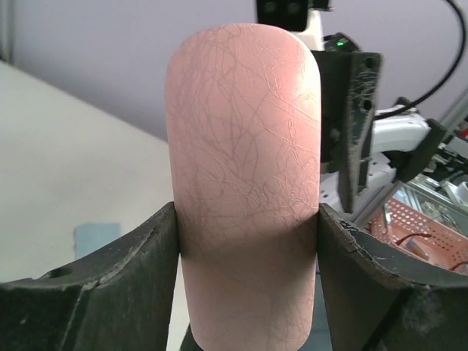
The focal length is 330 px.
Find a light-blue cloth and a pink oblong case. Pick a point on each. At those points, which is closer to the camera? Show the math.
Light-blue cloth: at (94, 235), depth ≈ 53.5 cm
Pink oblong case: at (243, 88), depth ≈ 11.3 cm
Compare the depths: 11.3 < 53.5
Closer to the camera: pink oblong case
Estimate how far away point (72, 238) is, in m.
0.515
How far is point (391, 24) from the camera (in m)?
0.651
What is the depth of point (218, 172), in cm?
11.9
